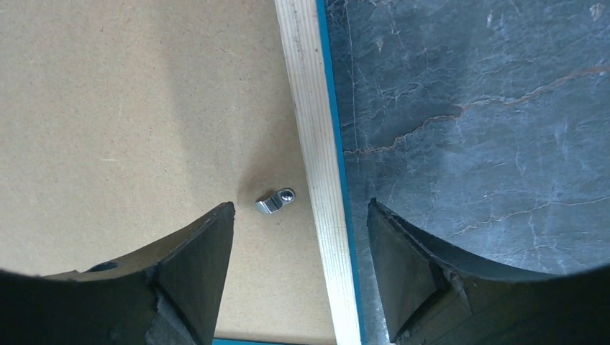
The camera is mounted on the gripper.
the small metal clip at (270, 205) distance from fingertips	1.6 cm
